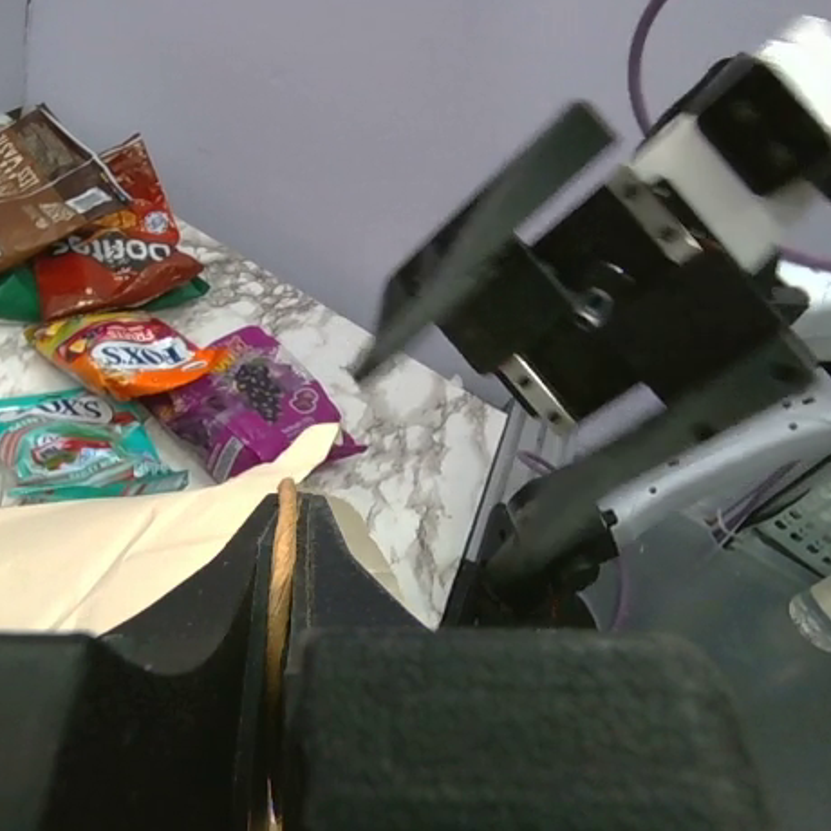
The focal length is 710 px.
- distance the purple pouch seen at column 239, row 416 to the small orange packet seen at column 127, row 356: 10.6 cm
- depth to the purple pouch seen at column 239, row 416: 61.0 cm
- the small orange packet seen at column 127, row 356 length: 15.2 cm
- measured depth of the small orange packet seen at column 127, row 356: 59.5 cm
